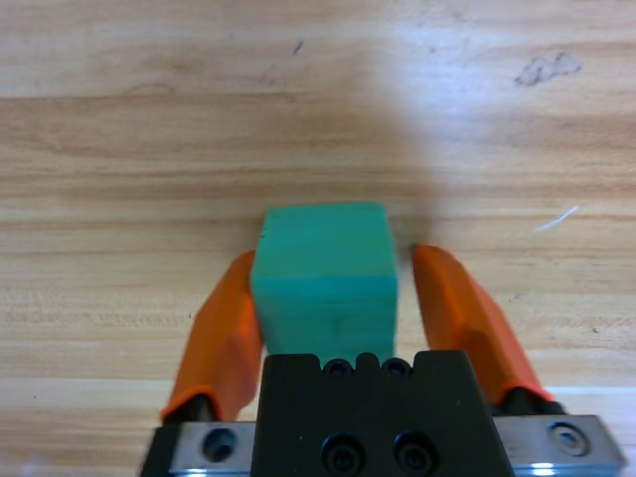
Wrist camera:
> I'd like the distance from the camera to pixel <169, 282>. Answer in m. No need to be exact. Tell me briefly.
Measured from the camera, pixel <169, 282> is 0.16 meters away.
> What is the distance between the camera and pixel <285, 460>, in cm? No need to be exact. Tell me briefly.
From the viewpoint of this photo, pixel <285, 460> is 6 centimeters away.
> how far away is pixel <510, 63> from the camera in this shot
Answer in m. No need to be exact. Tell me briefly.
Pixel <510, 63> appears at a camera distance of 0.11 meters.
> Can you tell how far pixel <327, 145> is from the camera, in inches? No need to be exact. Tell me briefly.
Looking through the camera, pixel <327, 145> is about 5 inches away.
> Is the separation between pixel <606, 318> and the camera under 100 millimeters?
No.
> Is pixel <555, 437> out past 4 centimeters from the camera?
Yes.
